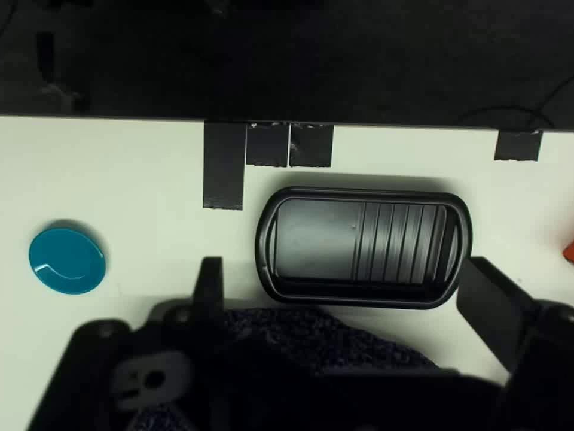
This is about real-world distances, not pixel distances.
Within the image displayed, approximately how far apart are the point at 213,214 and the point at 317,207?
0.13 meters

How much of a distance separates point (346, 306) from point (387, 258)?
0.287ft

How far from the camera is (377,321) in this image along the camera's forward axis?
608 mm

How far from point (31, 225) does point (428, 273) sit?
516mm

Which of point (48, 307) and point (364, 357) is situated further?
point (48, 307)

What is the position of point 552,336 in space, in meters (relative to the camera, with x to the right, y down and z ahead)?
(0.060, 0.027, 0.104)

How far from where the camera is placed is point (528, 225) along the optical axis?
568mm

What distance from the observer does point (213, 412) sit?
98mm

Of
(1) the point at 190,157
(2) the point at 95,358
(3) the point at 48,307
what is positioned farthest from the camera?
(3) the point at 48,307

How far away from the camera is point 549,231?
1.874 ft

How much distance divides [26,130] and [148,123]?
149mm

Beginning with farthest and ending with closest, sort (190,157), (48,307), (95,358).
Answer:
(48,307) → (190,157) → (95,358)

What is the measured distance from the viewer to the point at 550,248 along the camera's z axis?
580 millimetres

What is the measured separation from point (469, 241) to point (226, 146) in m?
0.32

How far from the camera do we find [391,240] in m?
0.56

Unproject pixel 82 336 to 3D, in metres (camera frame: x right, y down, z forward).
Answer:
(-0.049, 0.029, 0.102)

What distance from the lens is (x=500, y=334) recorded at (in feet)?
0.45

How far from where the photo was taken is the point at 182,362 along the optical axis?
0.362 ft

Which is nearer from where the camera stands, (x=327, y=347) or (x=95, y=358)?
(x=95, y=358)

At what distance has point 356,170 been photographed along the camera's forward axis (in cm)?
53.7

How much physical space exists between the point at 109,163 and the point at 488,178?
459 mm

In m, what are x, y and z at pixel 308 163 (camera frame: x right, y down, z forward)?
(0.025, -0.062, 0.532)

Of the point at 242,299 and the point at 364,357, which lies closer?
the point at 364,357
